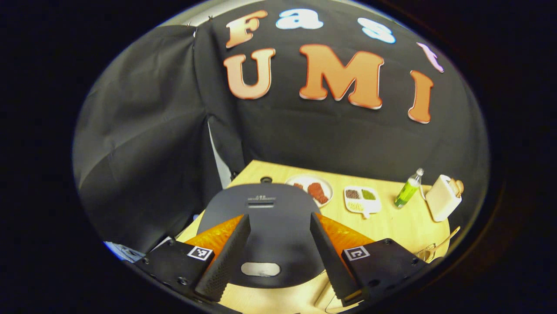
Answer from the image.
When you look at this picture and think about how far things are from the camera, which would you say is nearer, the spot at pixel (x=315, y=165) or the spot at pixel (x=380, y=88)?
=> The spot at pixel (x=380, y=88).
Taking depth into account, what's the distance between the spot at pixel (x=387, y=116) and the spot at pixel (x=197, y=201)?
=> 1313 mm.
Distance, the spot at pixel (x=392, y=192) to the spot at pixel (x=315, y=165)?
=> 438 mm.
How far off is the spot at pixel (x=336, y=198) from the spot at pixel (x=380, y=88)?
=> 548 mm.
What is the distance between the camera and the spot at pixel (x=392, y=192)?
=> 484 mm.
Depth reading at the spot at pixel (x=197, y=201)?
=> 907 mm.
